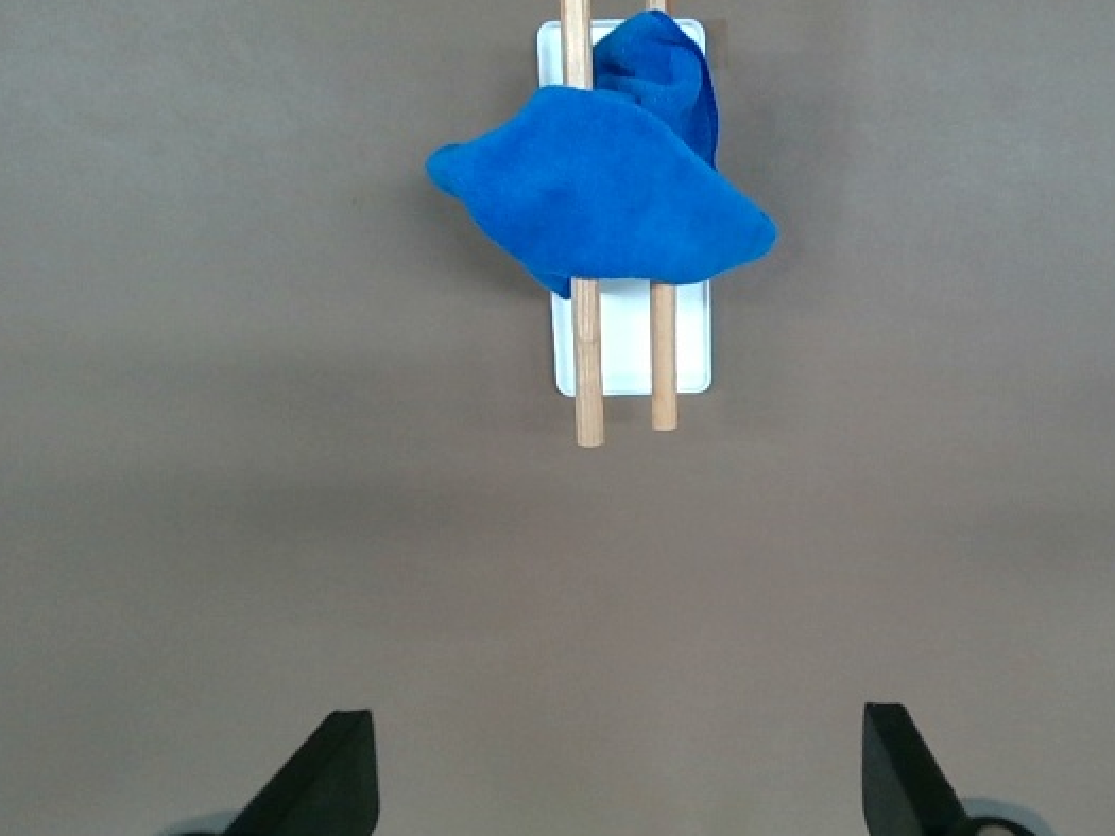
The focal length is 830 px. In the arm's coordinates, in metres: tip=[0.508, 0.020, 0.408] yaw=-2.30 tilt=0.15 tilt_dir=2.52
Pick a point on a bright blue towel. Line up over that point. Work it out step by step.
Bright blue towel: at (595, 183)
Where the gripper would land: (648, 391)
Error right in the picture ≈ -0.022 m
Error up in the picture ≈ 0.115 m
Picture right, in the arm's axes = (cos(yaw), sin(yaw)) = (cos(-2.30), sin(-2.30)) = (-0.666, -0.746)
Picture up, in the arm's axes = (-sin(yaw), cos(yaw)) = (0.746, -0.666)
Move = error right × picture right + error up × picture up = -0.022 × (-0.666, -0.746) + 0.115 × (0.746, -0.666) = (0.100, -0.060) m
Target = tip + move = (0.508, 0.020) + (0.100, -0.060) = (0.608, -0.040) m
Distance to move = √(0.100² + (-0.060)²) = 0.117 m
Already lined up (within 0.02 m)? 0.117 ≥ 0.02, so no
